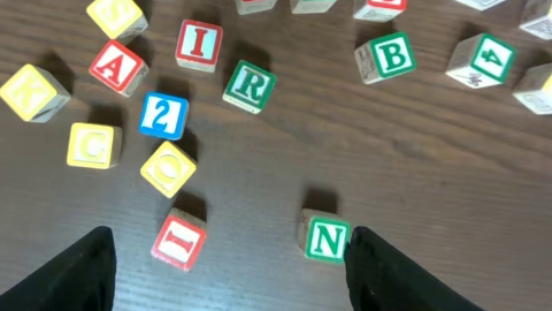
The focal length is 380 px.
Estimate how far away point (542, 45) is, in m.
0.32
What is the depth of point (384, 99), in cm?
30.6
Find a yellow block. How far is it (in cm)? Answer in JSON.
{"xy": [170, 167], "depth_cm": 26.5}
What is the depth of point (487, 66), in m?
0.28
